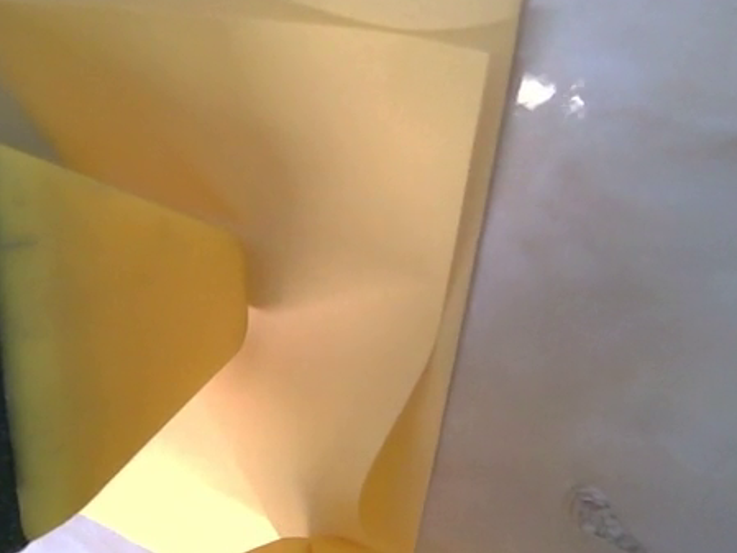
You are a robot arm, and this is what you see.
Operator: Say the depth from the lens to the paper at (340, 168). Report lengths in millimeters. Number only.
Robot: 83
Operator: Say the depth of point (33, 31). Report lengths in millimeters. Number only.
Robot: 98
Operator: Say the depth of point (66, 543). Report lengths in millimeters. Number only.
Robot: 126
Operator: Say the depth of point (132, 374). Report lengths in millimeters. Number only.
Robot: 63
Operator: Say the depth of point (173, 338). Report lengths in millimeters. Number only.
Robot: 70
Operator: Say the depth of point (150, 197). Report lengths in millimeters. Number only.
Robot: 96
